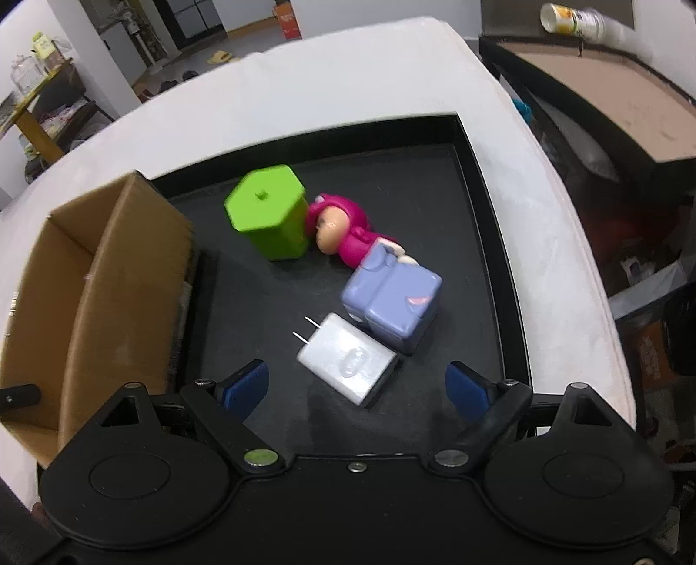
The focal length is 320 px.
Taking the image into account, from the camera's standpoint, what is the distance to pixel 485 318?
0.587 feet

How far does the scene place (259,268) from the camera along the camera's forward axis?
0.223 metres

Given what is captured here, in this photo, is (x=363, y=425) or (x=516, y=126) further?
(x=516, y=126)

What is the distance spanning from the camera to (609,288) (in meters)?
0.425

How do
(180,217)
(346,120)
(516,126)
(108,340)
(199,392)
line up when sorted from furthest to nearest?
(346,120)
(516,126)
(180,217)
(108,340)
(199,392)

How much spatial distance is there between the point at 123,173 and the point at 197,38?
9.396 feet

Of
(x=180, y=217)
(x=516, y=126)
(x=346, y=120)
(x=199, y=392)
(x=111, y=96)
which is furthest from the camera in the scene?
(x=111, y=96)

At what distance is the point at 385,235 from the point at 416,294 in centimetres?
6.7

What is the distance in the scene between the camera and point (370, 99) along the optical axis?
29.8 cm

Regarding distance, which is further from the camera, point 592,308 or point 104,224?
point 104,224

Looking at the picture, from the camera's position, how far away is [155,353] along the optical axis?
16.5 cm

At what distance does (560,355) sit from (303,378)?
14.9cm

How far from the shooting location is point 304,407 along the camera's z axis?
17.6 centimetres

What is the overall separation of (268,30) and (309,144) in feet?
7.327

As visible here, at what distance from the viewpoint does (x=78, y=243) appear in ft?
0.716

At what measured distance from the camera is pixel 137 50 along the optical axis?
1.701 metres

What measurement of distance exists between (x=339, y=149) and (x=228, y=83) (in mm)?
324

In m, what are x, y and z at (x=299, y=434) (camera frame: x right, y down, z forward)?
(-0.033, 0.083, 0.170)

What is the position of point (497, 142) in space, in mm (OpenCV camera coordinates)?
(117, -122, 233)

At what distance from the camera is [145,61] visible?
1850 millimetres

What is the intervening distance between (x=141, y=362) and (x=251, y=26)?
2.568 meters

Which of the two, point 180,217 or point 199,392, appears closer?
point 199,392

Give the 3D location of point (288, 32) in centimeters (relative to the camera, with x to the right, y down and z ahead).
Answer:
(-40.0, -150.1, 143.8)
